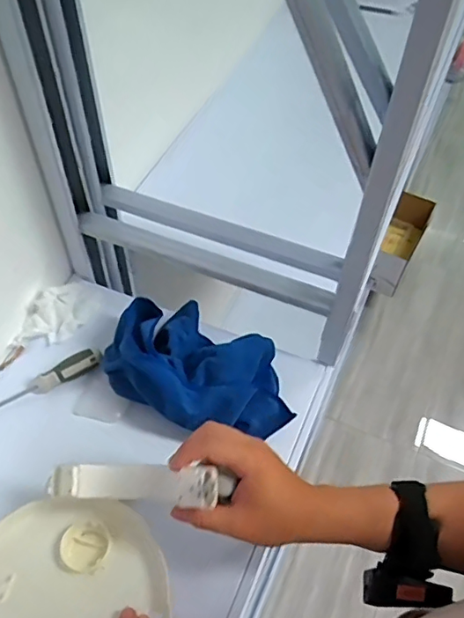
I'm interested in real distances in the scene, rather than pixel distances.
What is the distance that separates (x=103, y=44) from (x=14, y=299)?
330mm

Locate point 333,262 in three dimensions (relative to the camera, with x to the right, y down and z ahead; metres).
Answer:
(0.130, -0.056, 0.708)

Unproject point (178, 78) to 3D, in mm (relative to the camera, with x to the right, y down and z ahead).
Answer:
(-59, -247, 619)

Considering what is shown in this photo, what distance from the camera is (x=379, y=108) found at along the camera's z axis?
529 millimetres

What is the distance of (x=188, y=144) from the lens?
2.264 feet

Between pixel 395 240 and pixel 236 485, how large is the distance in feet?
5.833

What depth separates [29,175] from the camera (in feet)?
2.217

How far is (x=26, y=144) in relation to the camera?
65.1 cm

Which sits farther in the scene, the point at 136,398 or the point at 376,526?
the point at 136,398

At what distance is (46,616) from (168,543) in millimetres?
136

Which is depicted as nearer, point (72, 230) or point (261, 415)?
point (261, 415)

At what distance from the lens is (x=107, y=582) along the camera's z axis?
510 millimetres

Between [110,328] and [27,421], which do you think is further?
[110,328]

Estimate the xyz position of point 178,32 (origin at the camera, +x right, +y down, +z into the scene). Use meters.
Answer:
(-0.053, -0.269, 0.566)

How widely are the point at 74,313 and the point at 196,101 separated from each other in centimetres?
32.6

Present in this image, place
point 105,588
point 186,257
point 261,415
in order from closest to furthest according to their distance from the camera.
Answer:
point 105,588
point 261,415
point 186,257

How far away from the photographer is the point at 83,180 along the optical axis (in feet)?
2.408

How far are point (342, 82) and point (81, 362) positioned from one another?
1.447ft

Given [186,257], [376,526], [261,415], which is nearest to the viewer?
[376,526]

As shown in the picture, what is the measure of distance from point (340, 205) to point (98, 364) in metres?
0.359

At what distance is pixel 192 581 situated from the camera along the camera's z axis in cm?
54.6

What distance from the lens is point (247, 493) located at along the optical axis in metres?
0.444

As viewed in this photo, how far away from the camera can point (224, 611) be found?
0.533 m
